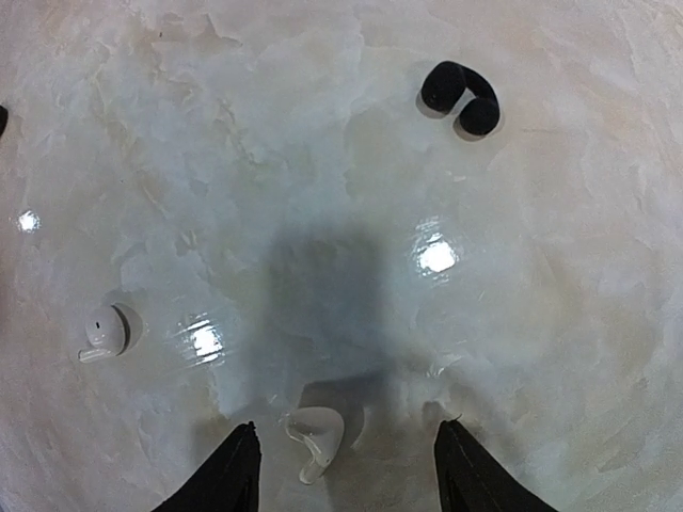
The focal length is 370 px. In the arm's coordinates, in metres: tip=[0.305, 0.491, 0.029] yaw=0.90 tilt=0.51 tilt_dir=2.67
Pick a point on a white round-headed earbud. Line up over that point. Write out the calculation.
White round-headed earbud: pixel (105, 328)
Where the gripper would land: (353, 419)
Offset right in the image ≈ -0.088 m
Offset up in the image ≈ 0.030 m
Image right, in the arm's axes = (cos(yaw), sin(yaw)) = (cos(0.90), sin(0.90)) = (0.622, 0.783)
Image up, in the arm's axes = (-sin(yaw), cos(yaw)) = (-0.783, 0.622)
Move = offset right × image right + offset up × image up = -0.088 × (0.622, 0.783) + 0.030 × (-0.783, 0.622) = (-0.078, -0.050) m
New position = tip + move = (0.305, 0.491) + (-0.078, -0.050) = (0.227, 0.441) m
Distance to move = √((-0.078)² + (-0.050)²) = 0.093 m
Lined up already (within 0.02 m)? 0.093 ≥ 0.02, so no
